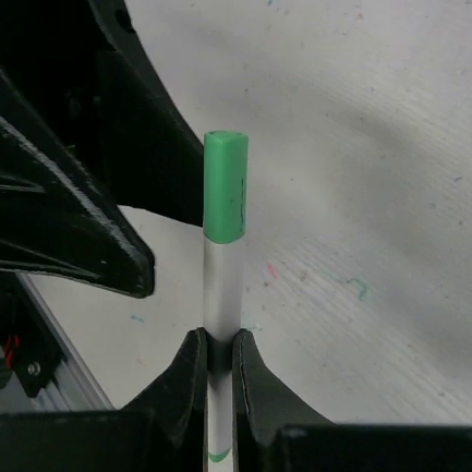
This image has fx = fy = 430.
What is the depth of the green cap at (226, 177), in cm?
11.9
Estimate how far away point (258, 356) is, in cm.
11.6
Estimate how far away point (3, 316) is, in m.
0.450
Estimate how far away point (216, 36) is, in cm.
33.6
